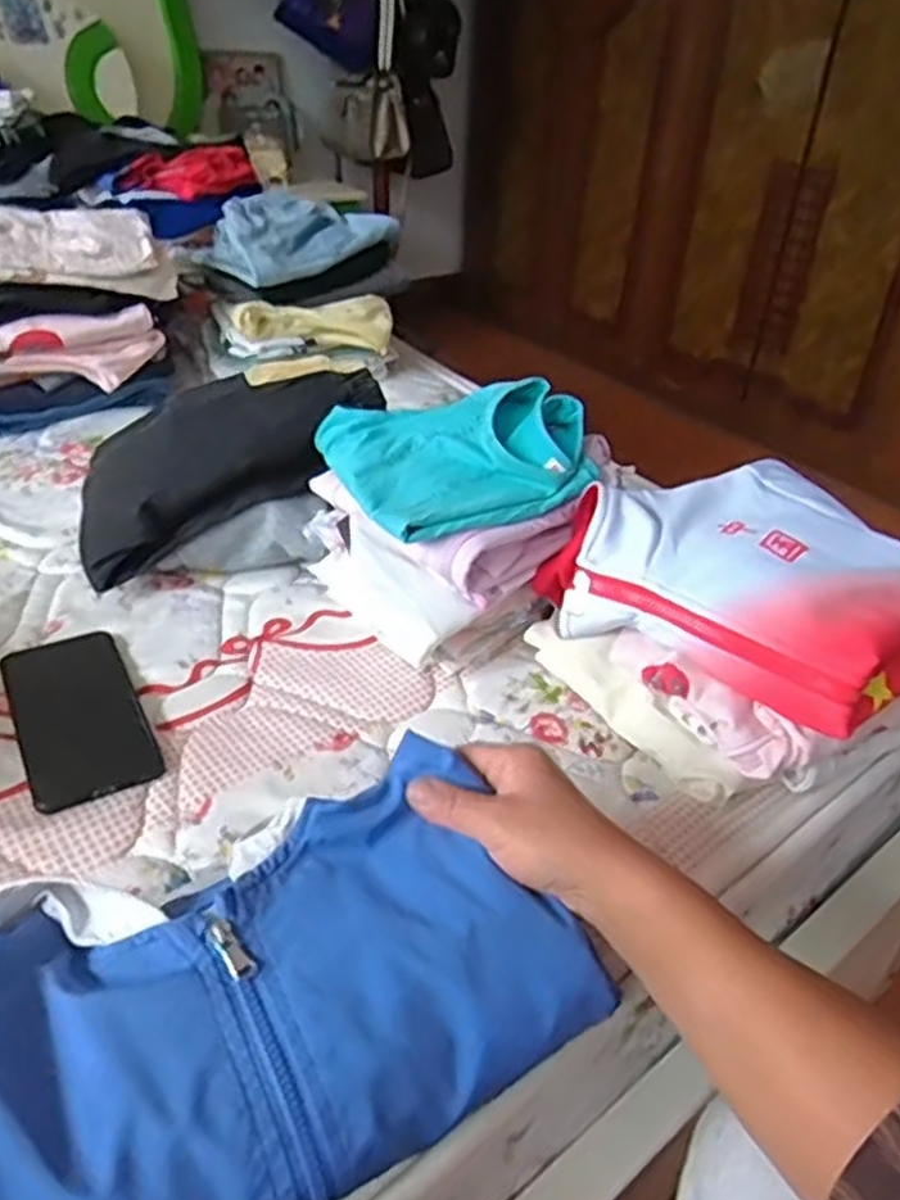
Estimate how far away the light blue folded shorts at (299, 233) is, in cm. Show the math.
Opposite edges: (230, 201), (394, 242)
Physical span ~ 23.3 cm
Span in pixels = sqrt((394 - 230)**2 + (242 - 201)**2) = 169 px
Focal length ~ 870 px
Distance from the camera = focal length * physical span / span in pixels = 870 * 23.3 / 169 = 119.9 cm
